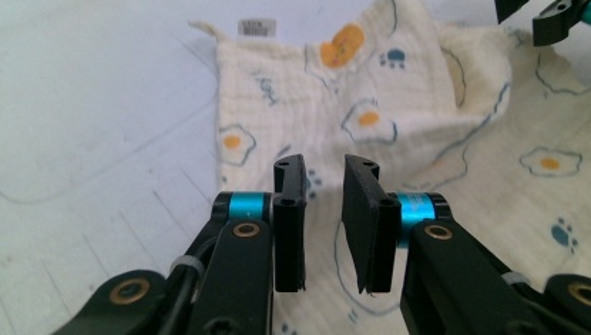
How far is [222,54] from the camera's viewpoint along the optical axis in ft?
0.77

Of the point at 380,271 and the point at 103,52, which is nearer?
the point at 380,271

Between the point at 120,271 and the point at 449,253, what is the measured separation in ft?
0.48

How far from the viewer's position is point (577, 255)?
0.543ft

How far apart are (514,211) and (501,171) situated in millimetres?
26

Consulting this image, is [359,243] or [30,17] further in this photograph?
[30,17]

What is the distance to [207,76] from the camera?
221mm

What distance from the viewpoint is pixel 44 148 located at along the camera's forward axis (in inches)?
7.14

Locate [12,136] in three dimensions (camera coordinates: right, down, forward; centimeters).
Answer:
(-17.2, -1.9, 18.5)

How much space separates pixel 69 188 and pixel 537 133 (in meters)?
0.29

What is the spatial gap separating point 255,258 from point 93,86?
211 mm

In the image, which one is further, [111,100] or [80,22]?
[80,22]

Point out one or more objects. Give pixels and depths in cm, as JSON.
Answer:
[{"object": "small label", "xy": [255, 26], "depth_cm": 25.5}]

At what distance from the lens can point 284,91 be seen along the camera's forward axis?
21.8 cm

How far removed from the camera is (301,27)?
259 mm

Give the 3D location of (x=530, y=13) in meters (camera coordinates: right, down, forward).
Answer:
(0.221, -0.145, 0.290)

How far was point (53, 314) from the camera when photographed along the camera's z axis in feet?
0.45

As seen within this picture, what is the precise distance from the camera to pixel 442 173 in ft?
0.60
